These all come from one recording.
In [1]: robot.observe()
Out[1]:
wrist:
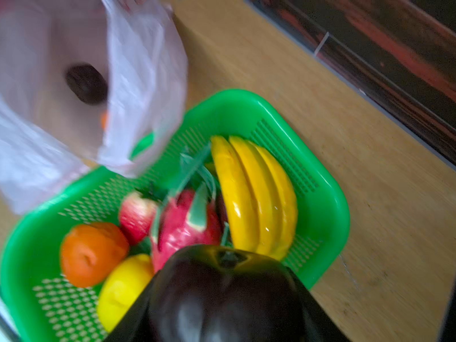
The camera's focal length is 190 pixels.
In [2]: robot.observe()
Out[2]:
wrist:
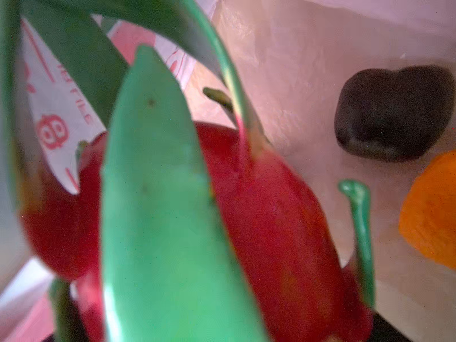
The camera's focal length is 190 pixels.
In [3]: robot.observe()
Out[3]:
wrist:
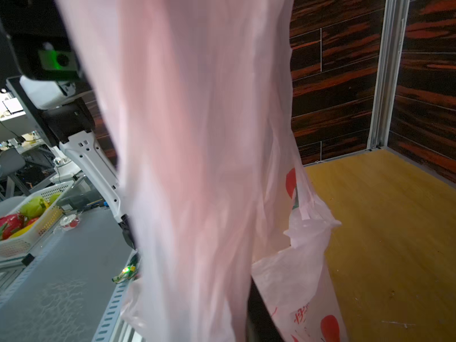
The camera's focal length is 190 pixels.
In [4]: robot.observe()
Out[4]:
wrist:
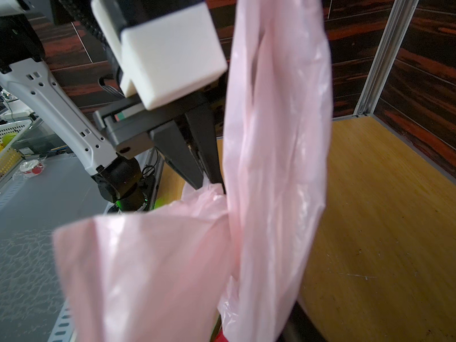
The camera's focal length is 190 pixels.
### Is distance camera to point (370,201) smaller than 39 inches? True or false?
true

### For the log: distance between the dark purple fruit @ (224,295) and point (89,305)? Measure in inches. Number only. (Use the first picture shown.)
10.9

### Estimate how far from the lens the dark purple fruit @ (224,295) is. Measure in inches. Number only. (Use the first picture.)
2.4

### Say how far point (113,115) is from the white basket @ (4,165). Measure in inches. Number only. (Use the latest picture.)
36.2

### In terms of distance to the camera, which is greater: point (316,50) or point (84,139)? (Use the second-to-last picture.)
point (316,50)

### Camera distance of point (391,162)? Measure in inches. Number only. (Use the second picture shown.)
5.6

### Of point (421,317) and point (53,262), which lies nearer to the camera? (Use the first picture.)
point (53,262)

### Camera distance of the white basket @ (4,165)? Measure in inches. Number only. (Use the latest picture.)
26.4

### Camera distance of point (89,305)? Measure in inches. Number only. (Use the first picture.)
9.4

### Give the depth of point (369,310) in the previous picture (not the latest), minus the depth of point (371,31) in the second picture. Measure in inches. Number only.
5.8

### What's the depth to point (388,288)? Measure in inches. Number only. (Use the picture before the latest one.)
13.3

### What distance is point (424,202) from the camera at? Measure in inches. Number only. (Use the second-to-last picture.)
18.1

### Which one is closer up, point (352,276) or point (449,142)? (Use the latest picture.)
point (352,276)

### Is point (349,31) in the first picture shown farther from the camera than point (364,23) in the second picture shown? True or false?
true

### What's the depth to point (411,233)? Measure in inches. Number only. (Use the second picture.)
5.0

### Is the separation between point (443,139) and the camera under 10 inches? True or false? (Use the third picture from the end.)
true

